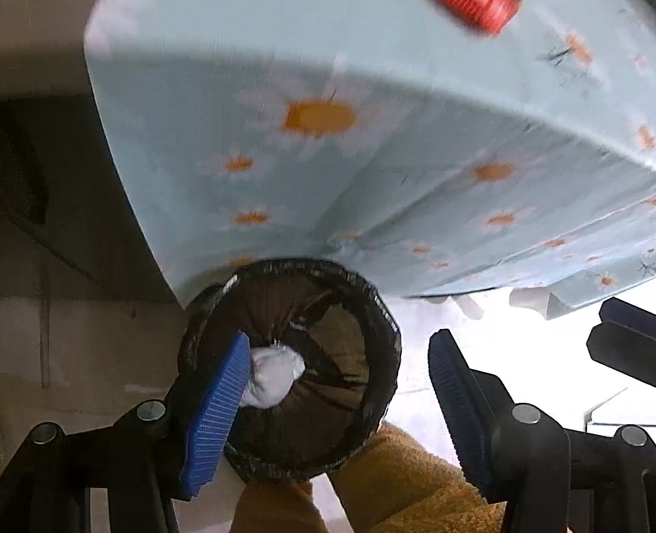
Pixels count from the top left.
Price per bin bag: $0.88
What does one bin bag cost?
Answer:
One bin bag costs $0.88.
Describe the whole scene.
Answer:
A light blue cloth with white and orange flowers hangs over the edge of a table, with part of a red object on top. Below it, a bin with a black liner holds something white and crumpled, and fuzzy mustard-brown fabric is next to it. Black gripper jaws with blue ridged pads reach in from the bottom of the view.
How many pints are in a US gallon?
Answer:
8 pints
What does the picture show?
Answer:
A gripper's open jaws are above a black-lined bin on the floor, beside a table with a light blue floral cloth.
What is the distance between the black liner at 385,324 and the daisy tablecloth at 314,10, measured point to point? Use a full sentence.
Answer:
The vector from the black liner at 385,324 to the daisy tablecloth at 314,10 has a length of 390mm.
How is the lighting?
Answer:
Uneven, with a bright, washed-out floor area
